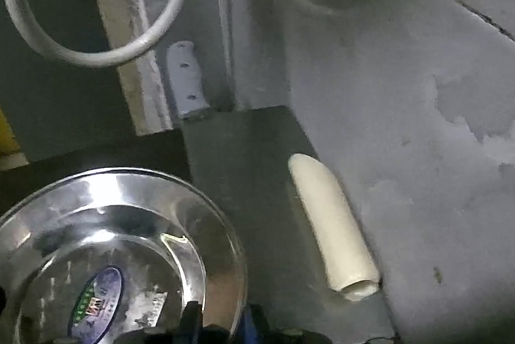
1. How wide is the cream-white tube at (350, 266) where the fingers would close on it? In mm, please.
21 millimetres.
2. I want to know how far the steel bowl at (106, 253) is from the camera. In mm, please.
205 millimetres.
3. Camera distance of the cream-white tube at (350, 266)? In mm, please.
179 millimetres.
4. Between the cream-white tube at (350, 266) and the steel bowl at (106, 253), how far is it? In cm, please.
12.0 centimetres.
